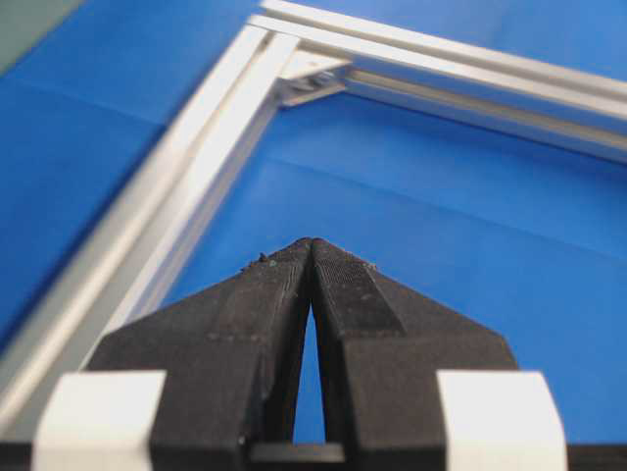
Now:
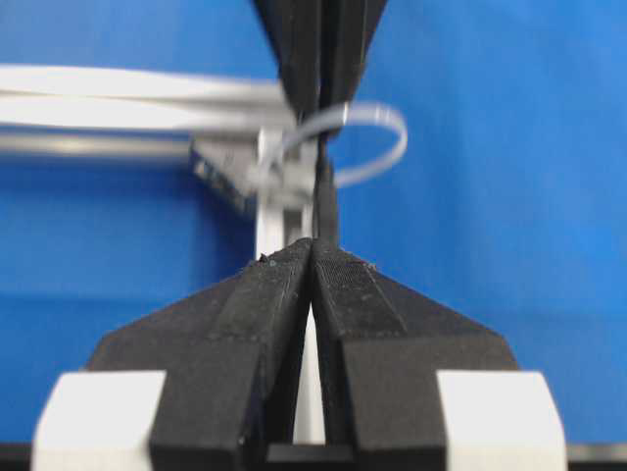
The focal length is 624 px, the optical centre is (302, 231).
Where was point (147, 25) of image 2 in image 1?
[601, 45]
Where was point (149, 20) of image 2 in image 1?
[602, 41]
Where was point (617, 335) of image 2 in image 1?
out of view
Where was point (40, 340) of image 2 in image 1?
[539, 266]
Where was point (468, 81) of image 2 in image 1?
out of view
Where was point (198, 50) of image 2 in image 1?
out of view
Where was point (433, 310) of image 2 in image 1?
on the gripper
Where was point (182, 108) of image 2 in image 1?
out of view
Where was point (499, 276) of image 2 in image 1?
out of view
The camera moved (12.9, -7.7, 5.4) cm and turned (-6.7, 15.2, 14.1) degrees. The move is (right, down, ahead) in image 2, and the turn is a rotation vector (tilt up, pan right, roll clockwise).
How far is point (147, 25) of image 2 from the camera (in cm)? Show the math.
In image 1: (601, 45)
Lens distortion: small
Without the rotation = (601, 45) rotated by (6.7, -15.2, -14.1) degrees = (367, -66)
Disparity in x = 367 − 147 = 220 px
Pixels from centre = 367 − 302 = 65 px
Depth = (focal length × move right − pixels from centre × move ahead) / disparity = (624 × 12.9 − 65 × 5.4) / 220 = (8049.6 − 351) / 220 = 7698.6 / 220 = 35.0 cm
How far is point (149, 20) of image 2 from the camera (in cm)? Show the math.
In image 1: (602, 41)
Lens distortion: small
Without the rotation = (602, 41) rotated by (6.7, -15.2, -14.1) degrees = (367, -70)
Disparity in x = 367 − 149 = 218 px
Pixels from centre = 367 − 302 = 65 px
Depth = (focal length × move right − pixels from centre × move ahead) / disparity = (624 × 12.9 − 65 × 5.4) / 218 = (8049.6 − 351) / 218 = 7698.6 / 218 = 35.3 cm
